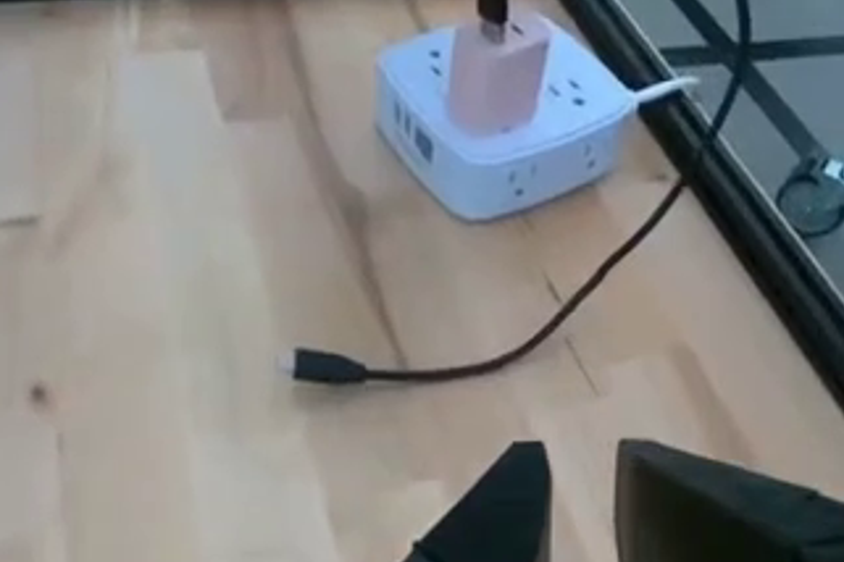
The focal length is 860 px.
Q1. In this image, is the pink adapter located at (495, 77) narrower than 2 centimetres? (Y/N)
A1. N.

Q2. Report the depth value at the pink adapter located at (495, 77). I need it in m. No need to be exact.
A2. 0.38 metres.

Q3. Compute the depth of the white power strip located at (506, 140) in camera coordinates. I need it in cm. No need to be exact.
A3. 39 centimetres.

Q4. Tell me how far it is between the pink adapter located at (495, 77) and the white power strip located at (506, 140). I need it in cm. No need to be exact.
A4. 3 centimetres.

